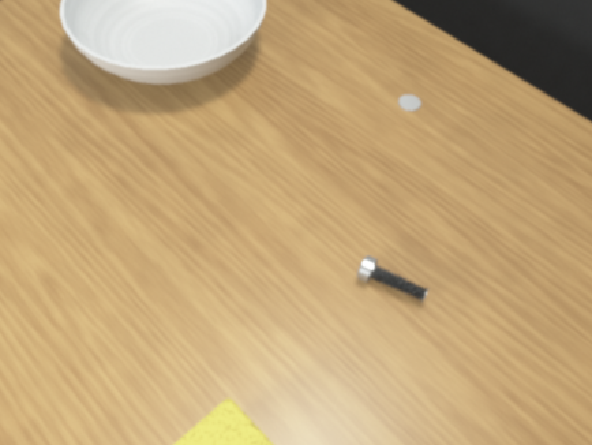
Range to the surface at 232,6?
23.9 inches
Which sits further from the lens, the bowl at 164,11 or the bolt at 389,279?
the bowl
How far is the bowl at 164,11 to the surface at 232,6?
2.7 inches
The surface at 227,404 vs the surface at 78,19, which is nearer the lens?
the surface at 227,404
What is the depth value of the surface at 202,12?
24.4 inches
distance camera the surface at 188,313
17.0 inches
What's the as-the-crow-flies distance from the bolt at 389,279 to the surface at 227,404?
5.9 inches
